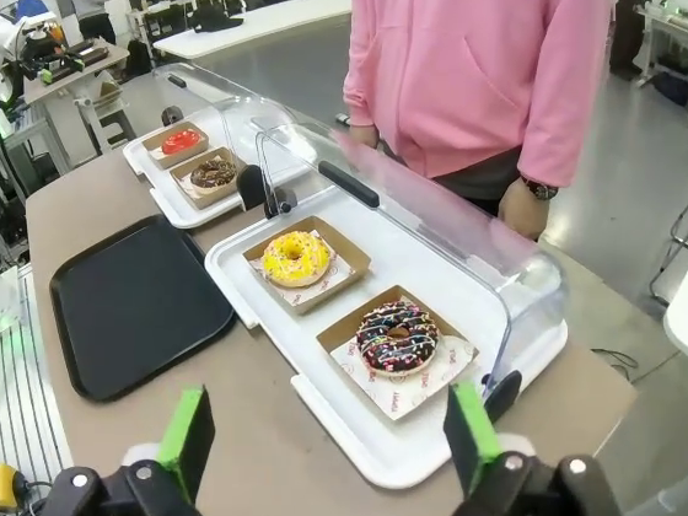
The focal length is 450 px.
To look directly at the black tray at (136, 301), should a person facing the camera head-on turn left or right? Answer: Right.
Should a rope on the black tray at (136, 301) be pulled leftwards to centre it in the frame? Answer: No.
